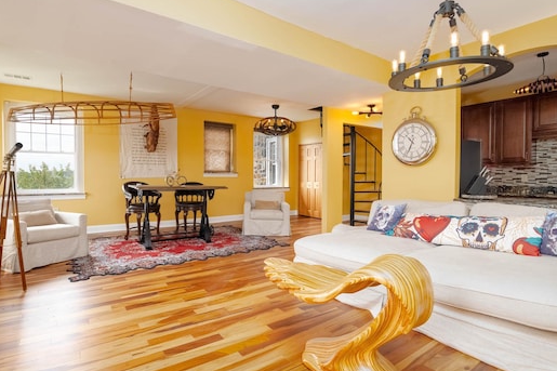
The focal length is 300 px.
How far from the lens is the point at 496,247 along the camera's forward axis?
2.39 metres

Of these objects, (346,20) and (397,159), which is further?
(397,159)

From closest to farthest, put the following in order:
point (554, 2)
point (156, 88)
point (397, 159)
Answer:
1. point (554, 2)
2. point (397, 159)
3. point (156, 88)

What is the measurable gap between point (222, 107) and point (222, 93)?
1.20m

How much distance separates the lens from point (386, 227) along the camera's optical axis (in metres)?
3.16

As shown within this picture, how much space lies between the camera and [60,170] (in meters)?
5.31

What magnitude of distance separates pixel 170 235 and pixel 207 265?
5.89 feet

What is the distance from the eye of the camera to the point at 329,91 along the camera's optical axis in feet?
13.8

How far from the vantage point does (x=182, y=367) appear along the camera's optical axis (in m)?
1.71

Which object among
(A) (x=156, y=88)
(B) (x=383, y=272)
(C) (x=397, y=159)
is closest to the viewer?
(B) (x=383, y=272)

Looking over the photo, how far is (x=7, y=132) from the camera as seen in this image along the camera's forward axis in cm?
480

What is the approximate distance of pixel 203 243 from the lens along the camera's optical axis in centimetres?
470

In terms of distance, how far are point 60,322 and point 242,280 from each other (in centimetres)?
156

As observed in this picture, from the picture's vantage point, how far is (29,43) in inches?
101

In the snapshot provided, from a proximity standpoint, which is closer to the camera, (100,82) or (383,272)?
(383,272)

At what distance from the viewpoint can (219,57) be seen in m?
2.98

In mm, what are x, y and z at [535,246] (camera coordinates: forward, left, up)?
(2259, -1870, -439)

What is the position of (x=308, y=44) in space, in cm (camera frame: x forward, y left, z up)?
(314, -31, 145)

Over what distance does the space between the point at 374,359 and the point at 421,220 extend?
1.64m

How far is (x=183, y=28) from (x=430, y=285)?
97.5 inches

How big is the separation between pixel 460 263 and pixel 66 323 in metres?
2.78

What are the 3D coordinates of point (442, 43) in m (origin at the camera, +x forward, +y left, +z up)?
(3.47, -1.85, 1.60)

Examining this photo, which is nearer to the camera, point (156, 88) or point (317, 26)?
point (317, 26)
